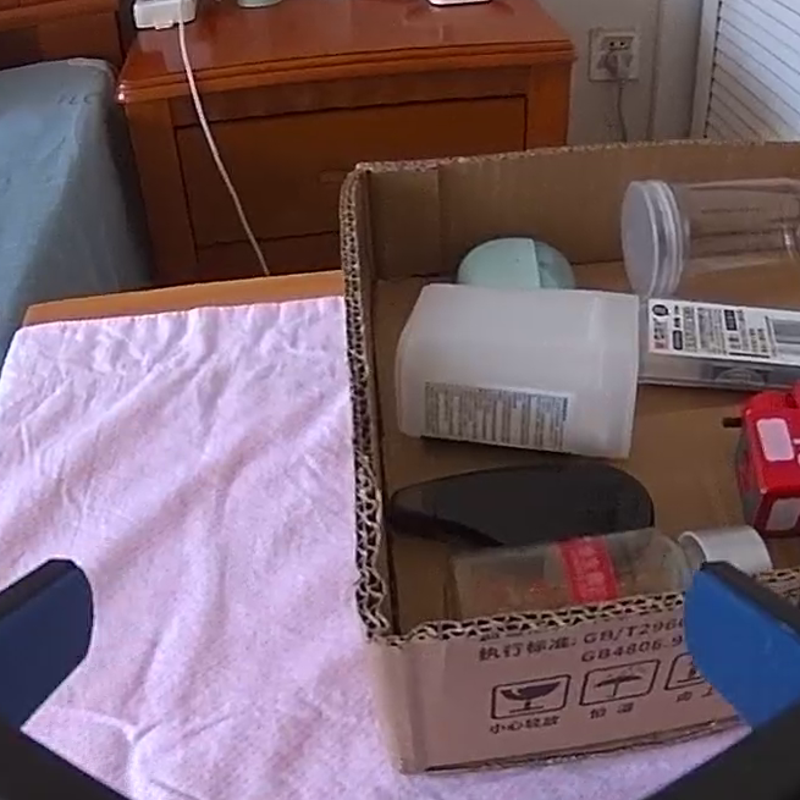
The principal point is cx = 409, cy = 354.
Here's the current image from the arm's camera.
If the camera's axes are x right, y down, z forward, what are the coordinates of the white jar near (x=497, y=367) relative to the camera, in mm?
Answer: [37, 5, 306]
